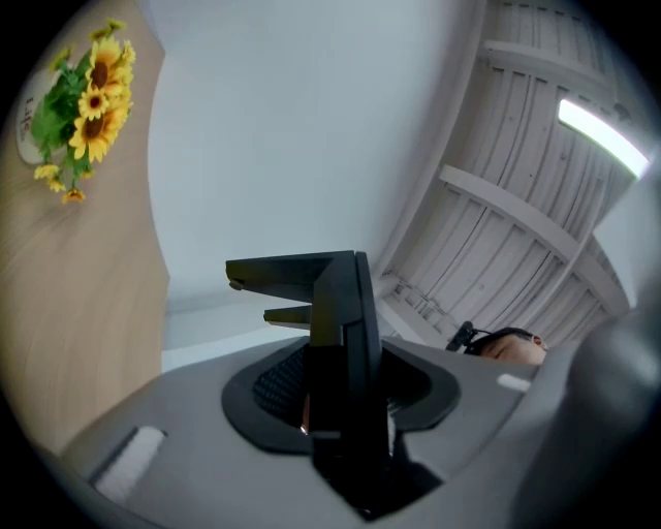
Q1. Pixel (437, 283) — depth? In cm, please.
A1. 155.6 centimeters.

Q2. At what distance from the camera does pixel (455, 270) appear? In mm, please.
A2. 1387 millimeters.

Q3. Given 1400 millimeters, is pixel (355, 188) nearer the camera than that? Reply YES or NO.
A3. YES.

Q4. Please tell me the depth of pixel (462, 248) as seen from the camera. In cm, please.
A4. 132.2 centimeters.

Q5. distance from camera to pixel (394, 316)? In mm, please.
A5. 1684 millimeters.

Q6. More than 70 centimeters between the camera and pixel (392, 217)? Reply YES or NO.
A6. YES.

